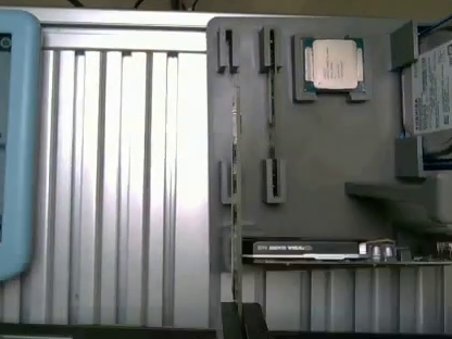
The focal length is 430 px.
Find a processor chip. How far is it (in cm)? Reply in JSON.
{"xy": [331, 60], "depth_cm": 35.7}
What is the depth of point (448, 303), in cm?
37.3
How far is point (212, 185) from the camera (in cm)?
36.2
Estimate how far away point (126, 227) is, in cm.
36.3
